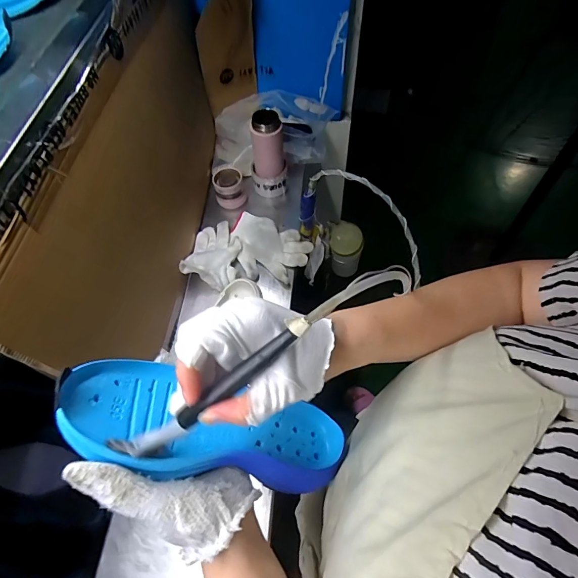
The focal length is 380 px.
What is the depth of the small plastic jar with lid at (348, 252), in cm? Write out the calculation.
Edge pixels: (349, 222), (341, 277)
Actual size ≈ 13.0 cm
Size in the image = √((349 - 341)² + (277 - 222)²) = 56 px
Distance from the camera = focal length × actual size / size in the image = 380 × 13.0 / 56 = 88.2 cm
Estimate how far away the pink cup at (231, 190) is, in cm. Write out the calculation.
Edge pixels: (229, 165), (229, 209)
Actual size ≈ 10.0 cm
Size in the image = 209 - 165 = 44 px
Distance from the camera = focal length × actual size / size in the image = 380 × 10.0 / 44 = 86.4 cm
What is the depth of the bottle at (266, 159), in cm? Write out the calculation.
Edge pixels: (267, 108), (270, 198)
Actual size ≈ 19.1 cm
Size in the image = √((270 - 267)² + (198 - 108)²) = 90 px
Distance from the camera = focal length × actual size / size in the image = 380 × 19.1 / 90 = 80.6 cm
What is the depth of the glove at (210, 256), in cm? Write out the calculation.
Edge pixels: (226, 221), (193, 273)
Actual size ≈ 12.3 cm
Size in the image = √((226 - 193)² + (273 - 221)²) = 62 px
Distance from the camera = focal length × actual size / size in the image = 380 × 12.3 / 62 = 75.4 cm
